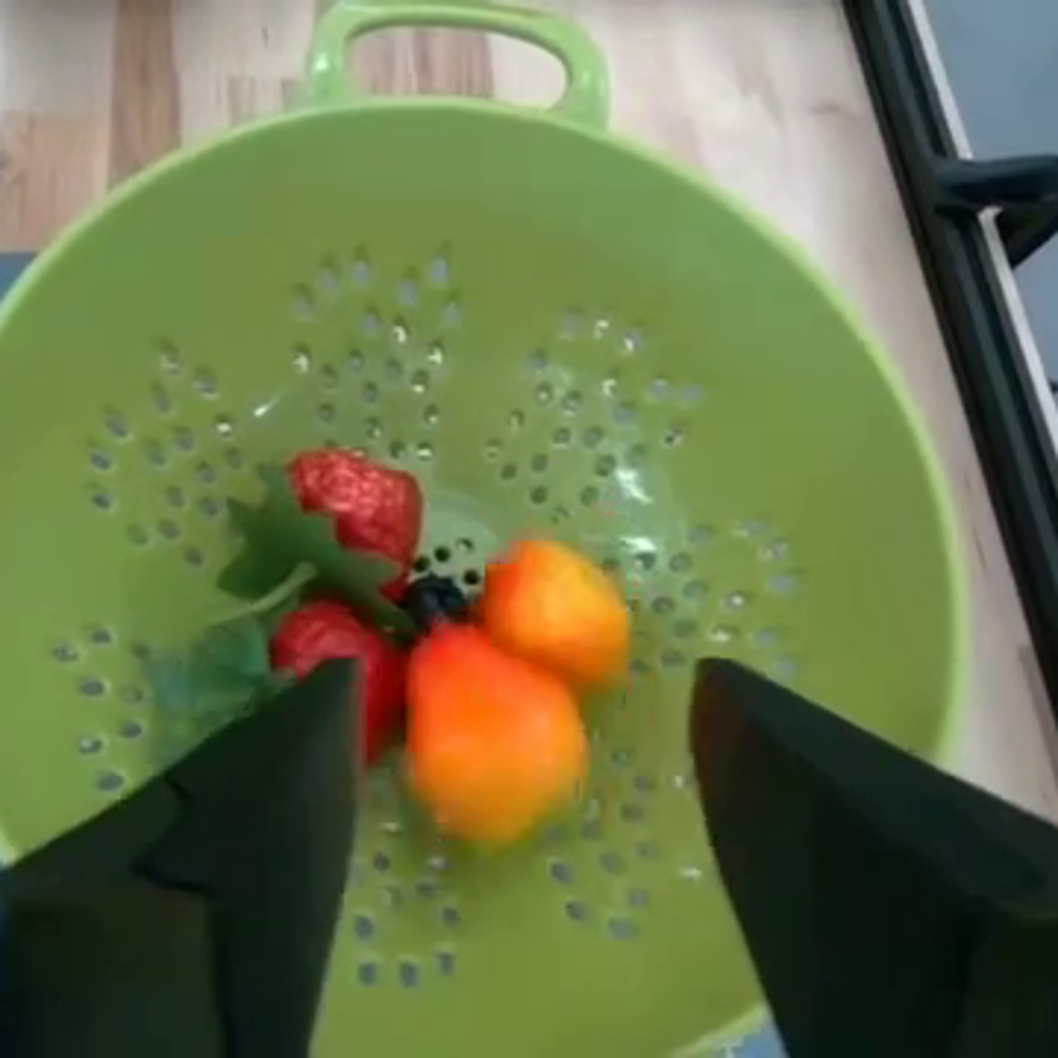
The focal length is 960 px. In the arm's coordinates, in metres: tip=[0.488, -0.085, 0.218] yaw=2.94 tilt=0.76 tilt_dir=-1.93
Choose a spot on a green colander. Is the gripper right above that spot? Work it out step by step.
Green colander: at (789, 383)
Spot straight below the gripper: (464, 758)
Offset right in the picture ≈ 0.060 m
Offset up in the picture ≈ 0.068 m
Picture right, in the arm's axes = (cos(yaw), sin(yaw)) = (cos(2.94), sin(2.94)) = (-0.980, 0.200)
Picture up, in the arm's axes = (-sin(yaw), cos(yaw)) = (-0.200, -0.980)
Move = offset right · picture right + offset up · picture up = 0.060 · (-0.980, 0.200) + 0.068 · (-0.200, -0.980) = (-0.072, -0.055) m
New position = tip + move = (0.488, -0.085) + (-0.072, -0.055) = (0.416, -0.140) m
Distance to move = √((-0.072)² + (-0.055)²) = 0.091 m
Lined up (within 0.02 m)? 0.091 ≥ 0.02, so no
